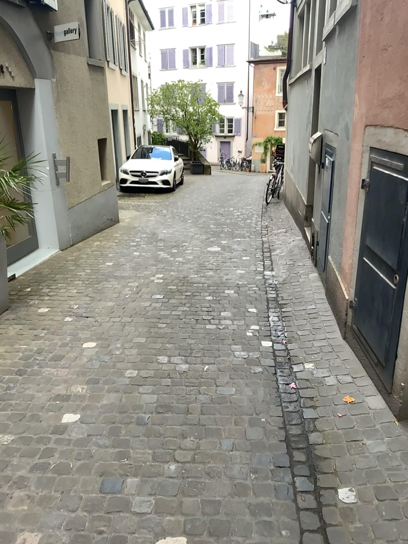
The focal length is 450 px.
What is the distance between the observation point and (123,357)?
325 cm

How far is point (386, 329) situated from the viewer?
252 cm

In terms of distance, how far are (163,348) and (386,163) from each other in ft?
6.45

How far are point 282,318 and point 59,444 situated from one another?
7.06 ft

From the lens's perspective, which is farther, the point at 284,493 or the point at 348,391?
the point at 348,391

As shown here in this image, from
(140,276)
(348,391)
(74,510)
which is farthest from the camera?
(140,276)

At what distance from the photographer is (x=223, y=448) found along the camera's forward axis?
229 centimetres

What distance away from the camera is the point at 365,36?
262 centimetres

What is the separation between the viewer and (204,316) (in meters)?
3.94

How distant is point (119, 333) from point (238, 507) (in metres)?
1.94

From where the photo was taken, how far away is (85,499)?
1962 mm

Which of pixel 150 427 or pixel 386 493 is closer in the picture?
pixel 386 493

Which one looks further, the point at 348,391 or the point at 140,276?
the point at 140,276

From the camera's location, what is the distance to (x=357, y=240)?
121 inches

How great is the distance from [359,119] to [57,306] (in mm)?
2957

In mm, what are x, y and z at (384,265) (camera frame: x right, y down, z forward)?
(1020, -2, 2549)

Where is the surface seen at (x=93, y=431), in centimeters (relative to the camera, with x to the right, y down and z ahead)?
(-58, 88, 241)

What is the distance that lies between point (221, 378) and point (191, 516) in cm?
115

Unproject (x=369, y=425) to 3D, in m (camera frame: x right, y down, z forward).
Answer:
(0.88, 0.84, 2.40)

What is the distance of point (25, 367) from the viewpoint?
10.1ft

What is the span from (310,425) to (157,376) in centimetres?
104

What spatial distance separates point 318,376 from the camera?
2.93 m

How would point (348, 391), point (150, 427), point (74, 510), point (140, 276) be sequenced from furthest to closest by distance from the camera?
point (140, 276) → point (348, 391) → point (150, 427) → point (74, 510)
